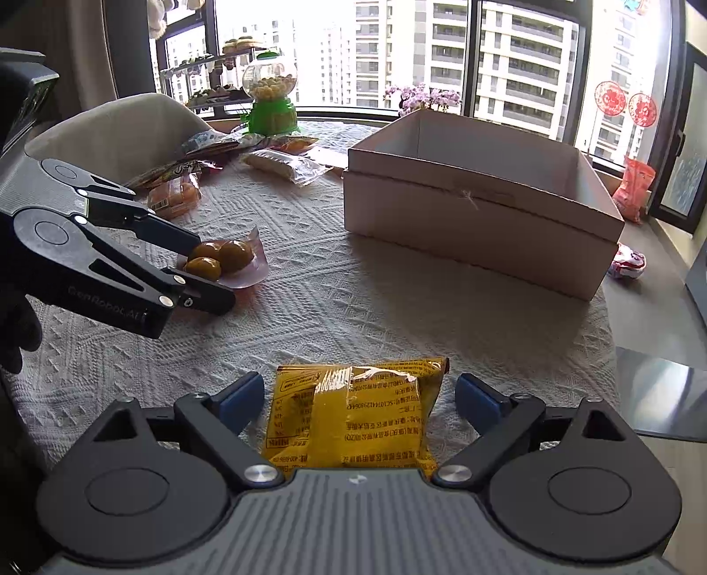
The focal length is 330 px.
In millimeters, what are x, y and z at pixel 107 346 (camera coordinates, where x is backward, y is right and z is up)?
(-166, -161, -31)

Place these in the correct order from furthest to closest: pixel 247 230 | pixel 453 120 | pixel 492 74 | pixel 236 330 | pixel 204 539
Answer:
pixel 492 74, pixel 453 120, pixel 247 230, pixel 236 330, pixel 204 539

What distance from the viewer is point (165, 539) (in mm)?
35

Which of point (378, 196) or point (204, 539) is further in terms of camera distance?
point (378, 196)

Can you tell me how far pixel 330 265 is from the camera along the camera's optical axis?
224mm

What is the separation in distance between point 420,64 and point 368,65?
1.205 ft

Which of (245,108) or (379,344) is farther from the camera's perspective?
(245,108)

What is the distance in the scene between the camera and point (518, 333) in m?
0.179

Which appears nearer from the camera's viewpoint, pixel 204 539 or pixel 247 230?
pixel 204 539

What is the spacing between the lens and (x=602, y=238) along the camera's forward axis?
0.167m

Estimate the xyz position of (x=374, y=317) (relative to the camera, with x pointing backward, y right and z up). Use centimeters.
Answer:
(-18.9, 1.0, -1.1)

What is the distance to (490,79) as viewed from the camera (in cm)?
158.4

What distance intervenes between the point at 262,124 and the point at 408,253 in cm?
35.5

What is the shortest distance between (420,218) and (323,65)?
237.6cm

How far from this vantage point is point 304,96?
213.4 centimetres

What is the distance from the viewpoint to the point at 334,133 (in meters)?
0.467

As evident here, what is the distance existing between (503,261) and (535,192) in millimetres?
56

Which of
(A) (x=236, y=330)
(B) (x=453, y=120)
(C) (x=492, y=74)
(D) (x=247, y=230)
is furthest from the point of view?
(C) (x=492, y=74)

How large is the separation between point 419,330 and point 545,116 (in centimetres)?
214.5

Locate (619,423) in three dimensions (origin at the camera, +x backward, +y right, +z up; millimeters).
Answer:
(-63, 70, -33)

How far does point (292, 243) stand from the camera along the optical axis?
245 millimetres

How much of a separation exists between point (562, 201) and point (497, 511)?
0.614ft

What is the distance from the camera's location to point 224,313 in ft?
0.623
